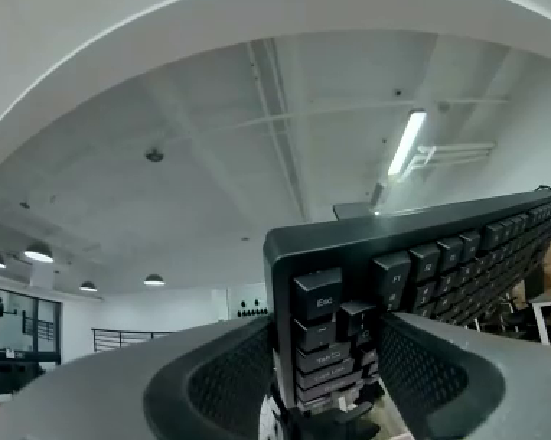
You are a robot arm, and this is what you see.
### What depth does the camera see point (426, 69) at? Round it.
It's roughly 175 centimeters from the lens.

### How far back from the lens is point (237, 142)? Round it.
319 centimeters, roughly.

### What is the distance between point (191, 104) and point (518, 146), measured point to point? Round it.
I get 439 centimeters.

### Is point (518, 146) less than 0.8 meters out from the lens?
no

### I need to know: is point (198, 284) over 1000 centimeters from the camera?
no

